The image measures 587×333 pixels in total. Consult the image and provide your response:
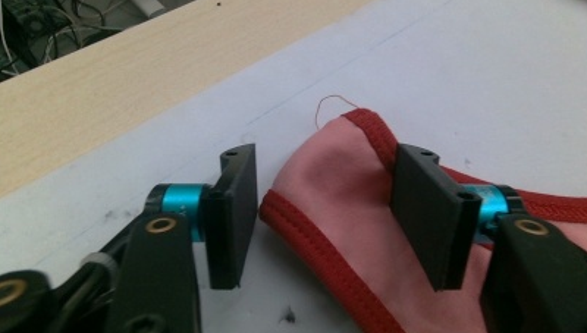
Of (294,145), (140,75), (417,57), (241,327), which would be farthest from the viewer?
(140,75)

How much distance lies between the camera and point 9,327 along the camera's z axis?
0.046m

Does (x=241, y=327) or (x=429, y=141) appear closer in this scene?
(x=241, y=327)

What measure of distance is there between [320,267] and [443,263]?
3.5 cm

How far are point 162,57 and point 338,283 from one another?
5.93 inches

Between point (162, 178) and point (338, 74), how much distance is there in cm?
8.5

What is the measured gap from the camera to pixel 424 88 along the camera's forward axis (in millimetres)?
136

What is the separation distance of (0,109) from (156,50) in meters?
0.080

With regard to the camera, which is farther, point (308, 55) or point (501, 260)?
point (308, 55)

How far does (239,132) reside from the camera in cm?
12.5

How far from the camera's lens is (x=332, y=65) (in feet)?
0.469

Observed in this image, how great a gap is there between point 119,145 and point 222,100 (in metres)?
0.044

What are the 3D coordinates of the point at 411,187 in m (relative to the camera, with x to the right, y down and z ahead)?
(0.030, 0.005, 0.081)

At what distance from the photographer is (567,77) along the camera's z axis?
13.8 cm

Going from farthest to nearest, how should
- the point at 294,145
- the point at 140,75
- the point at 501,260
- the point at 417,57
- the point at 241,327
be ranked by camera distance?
the point at 140,75
the point at 417,57
the point at 294,145
the point at 241,327
the point at 501,260

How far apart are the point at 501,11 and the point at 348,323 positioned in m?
0.170

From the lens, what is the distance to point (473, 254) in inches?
3.36

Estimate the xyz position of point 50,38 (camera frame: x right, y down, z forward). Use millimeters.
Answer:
(-837, -440, 1103)

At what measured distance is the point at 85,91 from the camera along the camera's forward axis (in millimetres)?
163

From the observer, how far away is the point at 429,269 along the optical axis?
0.243 feet

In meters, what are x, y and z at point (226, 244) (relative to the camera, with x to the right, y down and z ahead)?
(-0.015, 0.018, 0.073)

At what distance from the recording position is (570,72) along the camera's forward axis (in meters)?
0.140

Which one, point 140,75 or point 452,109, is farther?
point 140,75
